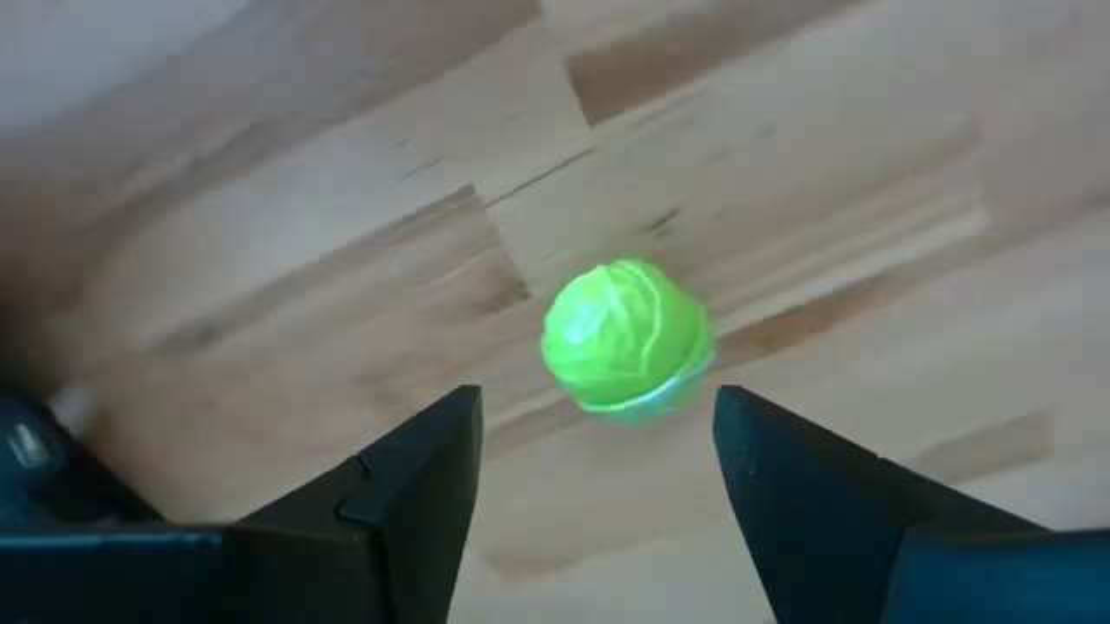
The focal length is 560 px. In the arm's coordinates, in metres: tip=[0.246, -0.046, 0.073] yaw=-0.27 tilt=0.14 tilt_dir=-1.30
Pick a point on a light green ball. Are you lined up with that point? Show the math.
Light green ball: at (626, 345)
Going straight down, the gripper lands at: (580, 288)
Offset right in the picture ≈ 0.012 m
Offset up in the picture ≈ -0.012 m
Picture right, in the arm's axes = (cos(yaw), sin(yaw)) = (cos(-0.27), sin(-0.27)) = (0.964, -0.267)
Picture up, in the arm's axes = (-sin(yaw), cos(yaw)) = (0.267, 0.964)
Move = offset right * picture right + offset up * picture up = 0.012 * (0.964, -0.267) + (-0.012) * (0.267, 0.964) = (0.008, -0.015) m
Goal = tip + move = (0.246, -0.046) + (0.008, -0.015) = (0.254, -0.061) m
Distance to move = sqrt(0.008^2 + (-0.015)^2) = 0.017 m
Lined up (within 0.02 m)? 0.017 < 0.02, so yes
